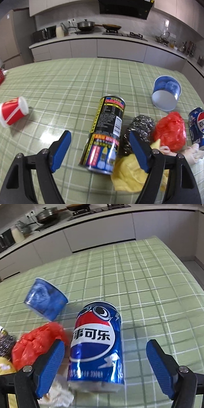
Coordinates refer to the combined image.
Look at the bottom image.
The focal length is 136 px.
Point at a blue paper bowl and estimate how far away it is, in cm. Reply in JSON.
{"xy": [45, 301], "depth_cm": 21.1}
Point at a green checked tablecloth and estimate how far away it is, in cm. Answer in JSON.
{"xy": [158, 297], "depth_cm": 24.0}
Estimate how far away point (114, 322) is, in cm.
15.8
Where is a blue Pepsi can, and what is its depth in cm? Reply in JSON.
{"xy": [96, 345], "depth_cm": 13.4}
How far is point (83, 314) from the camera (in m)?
0.165
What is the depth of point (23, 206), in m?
1.379
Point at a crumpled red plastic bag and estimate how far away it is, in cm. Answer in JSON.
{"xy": [34, 345], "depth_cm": 17.4}
